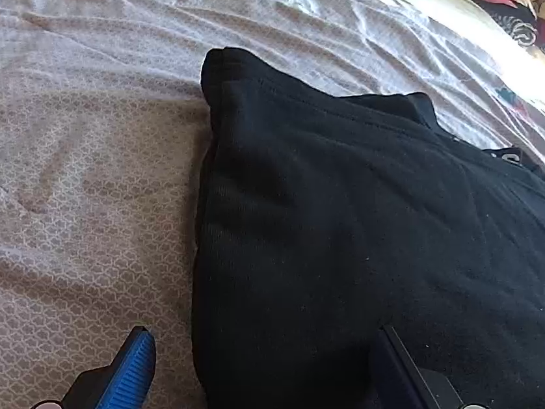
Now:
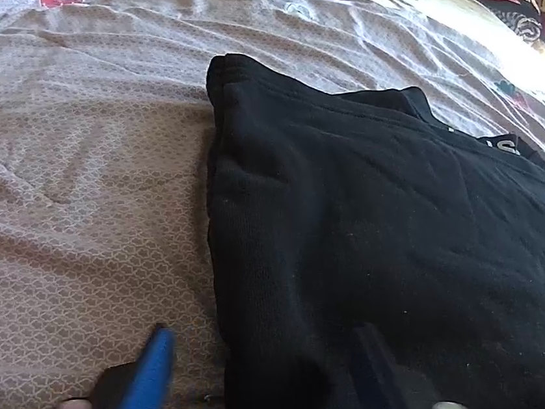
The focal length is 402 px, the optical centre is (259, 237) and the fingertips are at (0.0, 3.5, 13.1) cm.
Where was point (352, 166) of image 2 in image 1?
[361, 179]
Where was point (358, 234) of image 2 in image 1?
[372, 256]
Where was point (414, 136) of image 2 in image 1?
[422, 147]
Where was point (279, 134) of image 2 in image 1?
[281, 142]
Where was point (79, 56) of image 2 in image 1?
[63, 41]
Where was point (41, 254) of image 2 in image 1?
[12, 274]
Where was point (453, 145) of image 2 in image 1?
[460, 157]
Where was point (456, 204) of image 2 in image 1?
[467, 224]
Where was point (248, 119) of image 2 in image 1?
[247, 124]
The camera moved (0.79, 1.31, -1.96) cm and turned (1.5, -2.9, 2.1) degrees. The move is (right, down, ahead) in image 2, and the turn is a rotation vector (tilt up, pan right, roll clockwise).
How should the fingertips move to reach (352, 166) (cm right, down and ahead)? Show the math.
Match in image 1: (361, 179)
Lens distortion: small
Corrected for the turn = (361, 179) rotated by (-1.5, 2.9, -2.1) degrees = (381, 185)
Shift in x = 381 - 352 = 29 px
Pixels from centre = 381 - 259 = 122 px
Depth = (focal length · move right - pixels from centre · move ahead) / shift = (402 · 0.79 - 122 · (-1.96)) / 29 = (317.58 - (-239.12)) / 29 = 556.7 / 29 = 19.2 cm
Right of the camera ≈ 4.6 cm
Down from the camera ≈ -3.5 cm
From the fingertips = (right, down, depth) - fingertips = (4.6, -3.5, 19.2) - (0.0, 3.5, 13.1) = (4.6, -7.0, 6.1) cm
Would the fingertips close on that exact spot? no
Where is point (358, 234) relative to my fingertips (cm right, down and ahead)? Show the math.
Match in image 1: (372, 256)
Lens distortion: small
Corrected for the turn = (372, 256) rotated by (-1.5, 2.9, -2.1) degrees = (395, 262)
Shift in x = 395 - 358 = 37 px
Pixels from centre = 395 - 259 = 136 px
Depth = (focal length · move right - pixels from centre · move ahead) / shift = (402 · 0.79 - 136 · (-1.96)) / 37 = (317.58 - (-266.56)) / 37 = 584.14 / 37 = 15.8 cm
Right of the camera = (x - centre x) · depth / focal length = (358 - 259) · 15.8 / 402 = 3.9 cm
Down from the camera = (y - centre y) · depth / focal length = (234 - 237) · 15.8 / 402 = -0.1 cm
From the fingertips = (right, down, depth) - fingertips = (3.9, -0.1, 15.8) - (0.0, 3.5, 13.1) = (3.9, -3.6, 2.7) cm
Would the fingertips close on that exact spot? no
